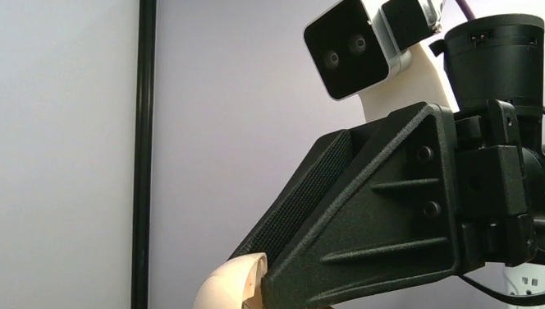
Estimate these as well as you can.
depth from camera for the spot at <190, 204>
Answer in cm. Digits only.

88.2

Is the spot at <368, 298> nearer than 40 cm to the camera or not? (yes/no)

no

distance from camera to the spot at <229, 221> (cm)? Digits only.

84.2

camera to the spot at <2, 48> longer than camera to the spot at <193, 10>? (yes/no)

no

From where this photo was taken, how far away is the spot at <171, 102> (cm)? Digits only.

91.7

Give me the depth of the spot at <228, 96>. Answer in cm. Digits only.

85.9

